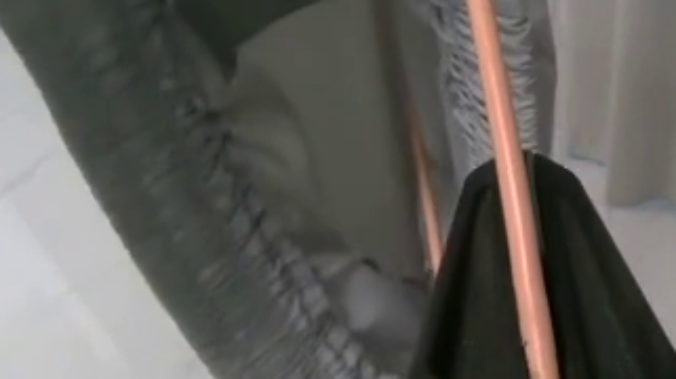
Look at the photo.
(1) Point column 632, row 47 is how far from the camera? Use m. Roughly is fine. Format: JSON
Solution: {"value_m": 1.2}
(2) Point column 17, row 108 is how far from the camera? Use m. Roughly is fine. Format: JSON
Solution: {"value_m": 2.3}
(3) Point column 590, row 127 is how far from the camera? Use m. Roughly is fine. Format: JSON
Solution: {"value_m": 1.5}
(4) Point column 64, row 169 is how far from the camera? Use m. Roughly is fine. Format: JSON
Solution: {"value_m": 2.0}
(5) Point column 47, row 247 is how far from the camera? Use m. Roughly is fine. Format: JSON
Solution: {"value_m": 1.8}
